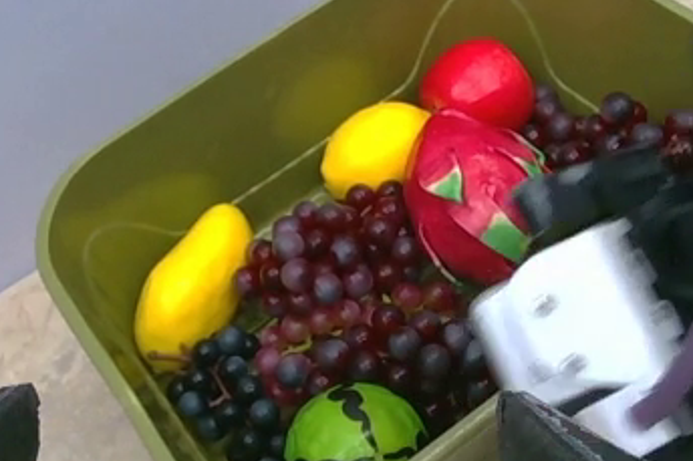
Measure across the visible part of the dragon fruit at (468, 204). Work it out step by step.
Real size ≈ 9.7 cm
Edges: (451, 275), (488, 126)
Size in pixels = √((488 - 451)² + (275 - 126)²) = 154 px
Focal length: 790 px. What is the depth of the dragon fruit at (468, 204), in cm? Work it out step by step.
Distance = focal length · real size / size in pixels = 790 · 9.7 / 154 = 49.8 cm
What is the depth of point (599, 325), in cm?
23.5
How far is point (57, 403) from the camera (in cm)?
58.1
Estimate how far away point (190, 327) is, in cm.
50.7
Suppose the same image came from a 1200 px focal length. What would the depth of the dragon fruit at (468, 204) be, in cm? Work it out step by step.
Distance = focal length · real size / size in pixels = 1200 · 9.7 / 154 = 75.6 cm
